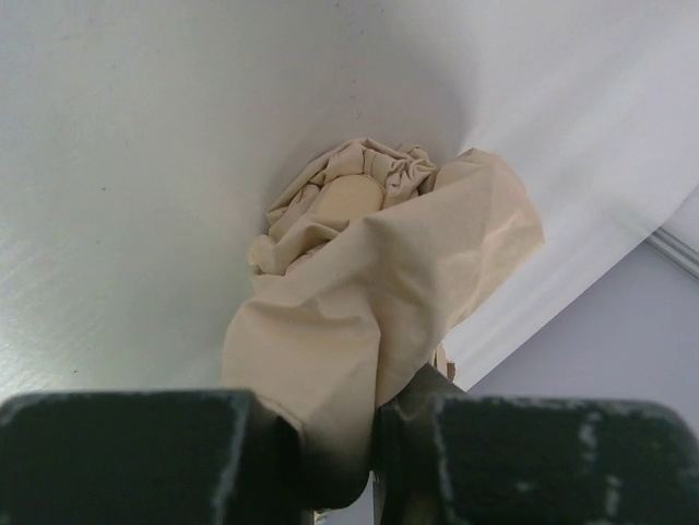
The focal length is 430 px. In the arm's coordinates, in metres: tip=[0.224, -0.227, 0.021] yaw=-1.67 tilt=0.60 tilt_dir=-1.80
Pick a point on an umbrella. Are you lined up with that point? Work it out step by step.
Umbrella: pixel (382, 273)
Where the gripper would land, going straight down: (317, 277)
Offset right in the picture ≈ -0.007 m, after correcting for the viewing angle (in raw pixels, the point is right of the landing spot)
Offset up in the picture ≈ 0.064 m
Picture right, in the arm's axes = (cos(yaw), sin(yaw)) = (cos(-1.67), sin(-1.67)) = (-0.099, -0.995)
Picture up, in the arm's axes = (-sin(yaw), cos(yaw)) = (0.995, -0.099)
Move = offset right × picture right + offset up × picture up = -0.007 × (-0.099, -0.995) + 0.064 × (0.995, -0.099) = (0.064, 0.001) m
Goal = tip + move = (0.224, -0.227) + (0.064, 0.001) = (0.288, -0.226) m
Distance to move = √(0.064² + 0.001²) = 0.064 m
Lined up (within 0.02 m)? 0.064 ≥ 0.02, so no
